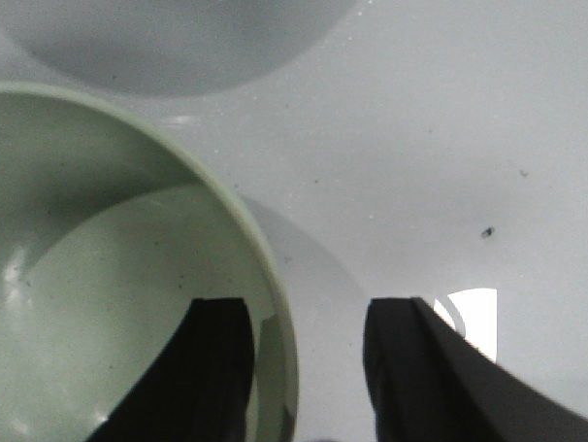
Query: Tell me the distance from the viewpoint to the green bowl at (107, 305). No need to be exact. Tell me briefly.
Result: It's roughly 7 inches from the lens.
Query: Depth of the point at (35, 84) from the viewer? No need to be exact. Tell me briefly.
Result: The point at (35, 84) sits about 7 inches away.
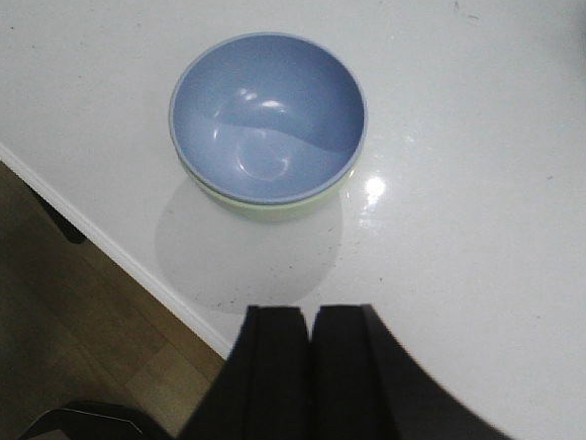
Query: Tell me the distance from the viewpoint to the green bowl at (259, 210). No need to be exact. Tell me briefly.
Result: It's roughly 13 inches from the lens.
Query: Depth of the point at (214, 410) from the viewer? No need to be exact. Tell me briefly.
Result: The point at (214, 410) sits about 3 inches away.
